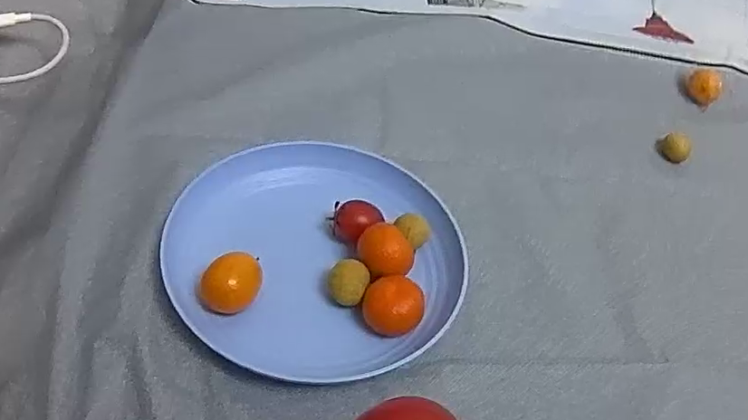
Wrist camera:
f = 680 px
Is the statement that the orange at (393, 304) outsizes the blue plate at (263, 202) in real life untrue? yes
Which item needs only a narrow doorway for the arm to carry it through, the blue plate at (263, 202) or the orange at (393, 304)? the orange
